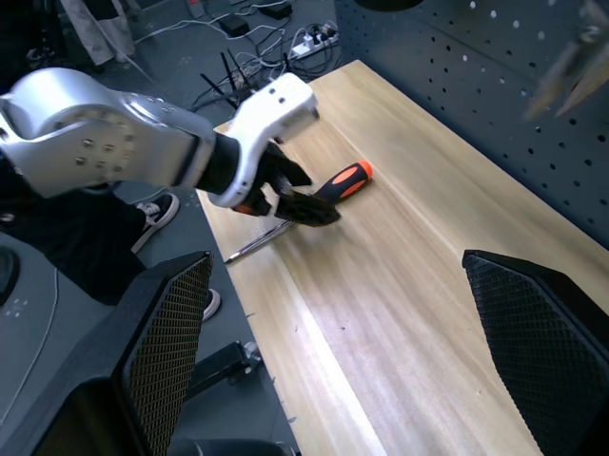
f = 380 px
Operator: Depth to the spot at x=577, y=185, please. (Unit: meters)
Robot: Estimated at 0.303 m.
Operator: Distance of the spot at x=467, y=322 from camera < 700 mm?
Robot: yes
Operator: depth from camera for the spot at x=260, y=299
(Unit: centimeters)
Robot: Depth: 35.8 cm.
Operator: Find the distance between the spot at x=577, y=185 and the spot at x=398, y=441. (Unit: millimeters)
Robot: I get 246 mm.
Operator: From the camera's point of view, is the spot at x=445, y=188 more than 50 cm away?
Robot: no
